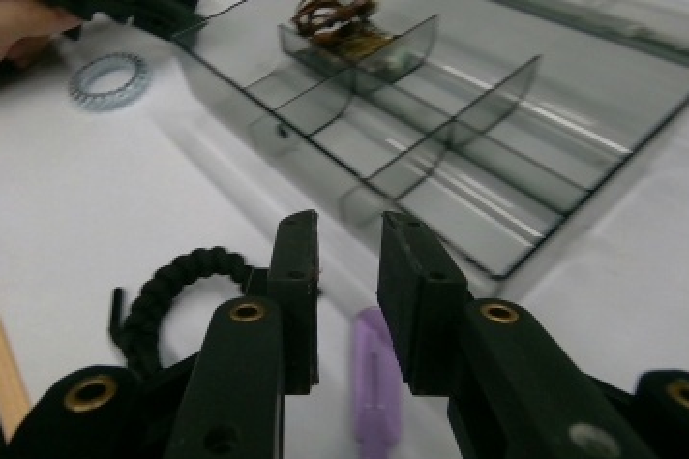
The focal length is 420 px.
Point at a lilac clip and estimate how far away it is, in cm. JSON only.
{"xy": [372, 382], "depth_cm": 13.1}
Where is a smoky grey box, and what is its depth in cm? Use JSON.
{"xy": [486, 183], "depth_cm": 17.8}
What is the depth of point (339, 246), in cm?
16.9
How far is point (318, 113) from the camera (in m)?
0.202
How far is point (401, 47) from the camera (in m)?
0.213
